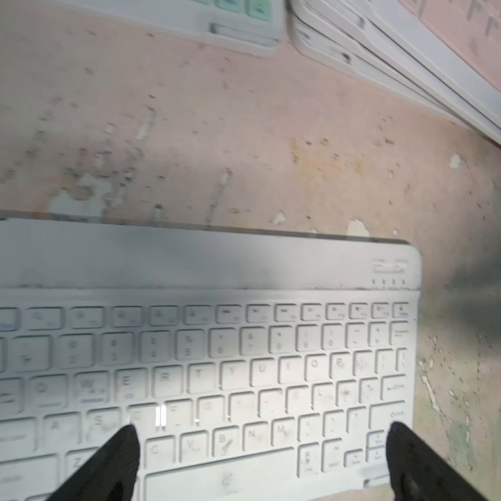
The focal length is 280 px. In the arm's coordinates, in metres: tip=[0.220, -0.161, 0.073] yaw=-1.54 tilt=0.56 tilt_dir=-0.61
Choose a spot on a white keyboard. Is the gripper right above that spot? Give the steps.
White keyboard: pixel (261, 385)
Spot straight below the gripper: (226, 355)
Gap right in the picture ≈ 0.020 m
Gap up in the picture ≈ -0.019 m
Picture right, in the arm's axes = (cos(yaw), sin(yaw)) = (cos(-1.54), sin(-1.54)) = (0.031, -1.000)
Picture up, in the arm's axes = (-sin(yaw), cos(yaw)) = (1.000, 0.031)
Move = gap right × picture right + gap up × picture up = 0.020 × (0.031, -1.000) + (-0.019) × (1.000, 0.031) = (-0.018, -0.021) m
Target = tip + move = (0.220, -0.161) + (-0.018, -0.021) = (0.202, -0.182) m
Length of the move = √((-0.018)² + (-0.021)²) = 0.028 m
Lined up (within 0.02 m)? 0.028 ≥ 0.02, so no
